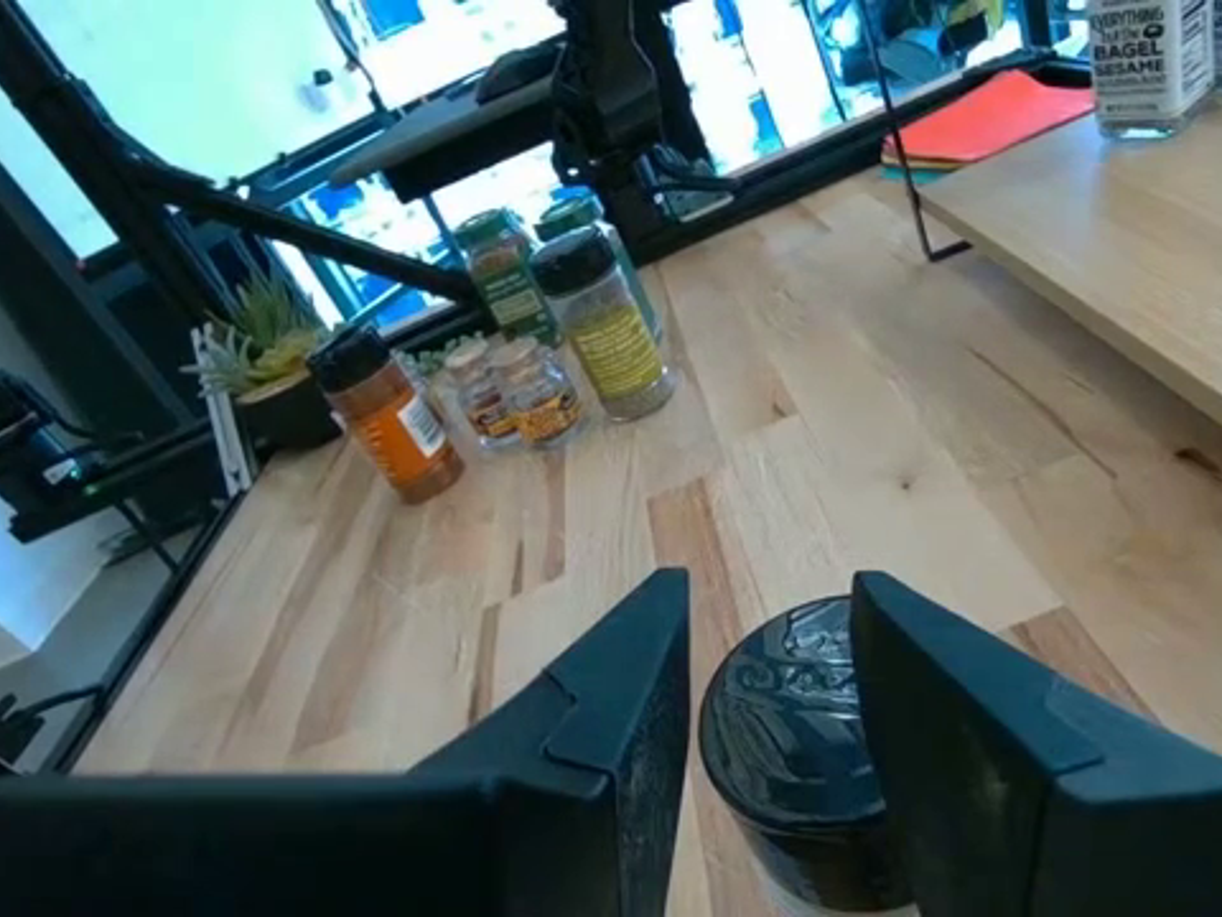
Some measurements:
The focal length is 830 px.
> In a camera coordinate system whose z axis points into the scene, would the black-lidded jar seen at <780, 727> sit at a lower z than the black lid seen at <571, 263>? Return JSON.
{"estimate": "yes"}
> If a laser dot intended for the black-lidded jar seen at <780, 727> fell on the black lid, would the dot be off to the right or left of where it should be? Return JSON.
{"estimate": "left"}
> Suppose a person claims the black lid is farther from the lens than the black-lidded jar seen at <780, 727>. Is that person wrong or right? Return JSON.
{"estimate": "right"}
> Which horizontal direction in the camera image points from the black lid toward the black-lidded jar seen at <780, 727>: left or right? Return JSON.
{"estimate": "right"}
